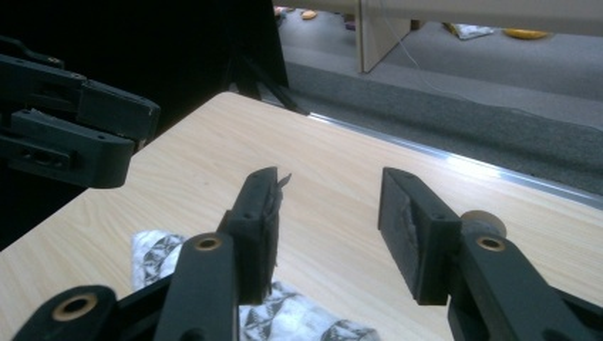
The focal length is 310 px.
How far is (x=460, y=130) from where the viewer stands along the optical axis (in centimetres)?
131.5

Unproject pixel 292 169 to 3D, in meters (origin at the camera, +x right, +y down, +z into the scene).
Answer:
(-0.012, -0.003, 0.467)

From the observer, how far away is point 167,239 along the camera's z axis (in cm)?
17.2

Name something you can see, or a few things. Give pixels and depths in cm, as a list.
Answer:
- cloth (290, 320): 12.8 cm

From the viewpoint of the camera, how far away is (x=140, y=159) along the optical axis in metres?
0.543

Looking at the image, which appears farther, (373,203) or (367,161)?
(367,161)

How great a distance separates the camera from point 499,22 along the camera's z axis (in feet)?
4.004

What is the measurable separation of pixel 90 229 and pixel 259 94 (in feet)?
4.222

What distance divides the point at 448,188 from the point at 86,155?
0.390m

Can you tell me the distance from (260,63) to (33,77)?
1434 millimetres

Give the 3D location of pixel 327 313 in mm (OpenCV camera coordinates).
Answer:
(12, 61, 133)

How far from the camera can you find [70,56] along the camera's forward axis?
3.196 feet

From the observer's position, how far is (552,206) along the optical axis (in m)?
0.349

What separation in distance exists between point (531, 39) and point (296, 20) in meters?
1.513

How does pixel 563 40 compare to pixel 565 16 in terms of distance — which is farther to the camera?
pixel 563 40

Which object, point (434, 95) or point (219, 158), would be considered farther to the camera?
point (434, 95)

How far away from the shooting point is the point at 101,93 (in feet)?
0.557

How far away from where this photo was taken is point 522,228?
339mm
